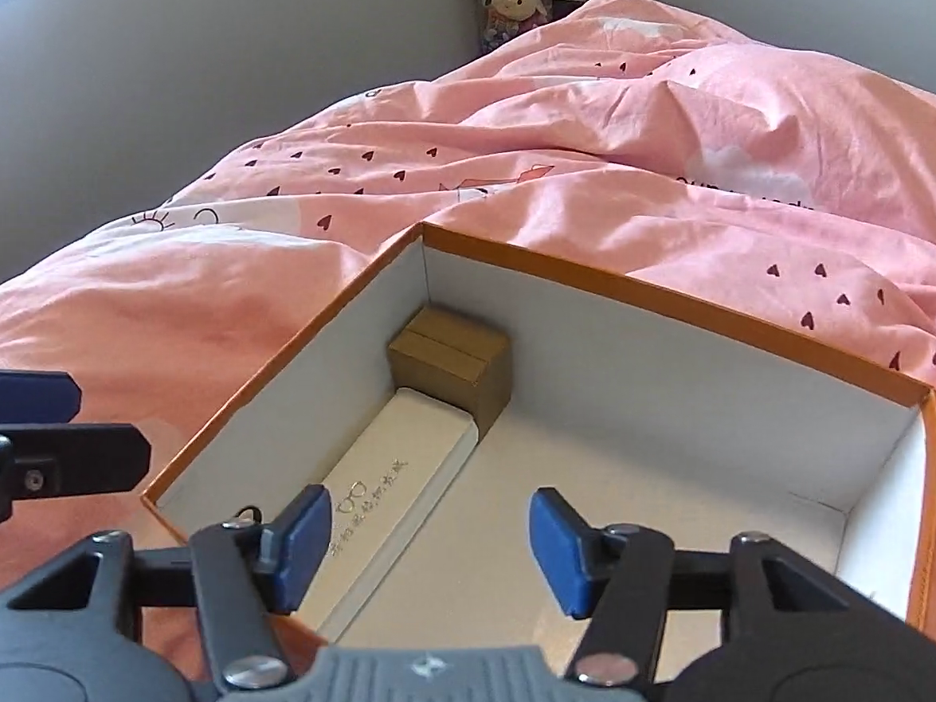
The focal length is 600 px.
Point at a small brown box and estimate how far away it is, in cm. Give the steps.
Location: (458, 361)
Opposite edges: (402, 330), (510, 397)
Span in the image = √((510 − 402)² + (397 − 330)²) = 127 px
Actual span ≈ 7.8 cm
Depth = focal length × actual span / span in the image = 600 × 7.8 / 127 = 36.9 cm
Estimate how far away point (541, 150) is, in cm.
58.7
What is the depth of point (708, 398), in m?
0.300
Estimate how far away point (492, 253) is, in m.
0.324
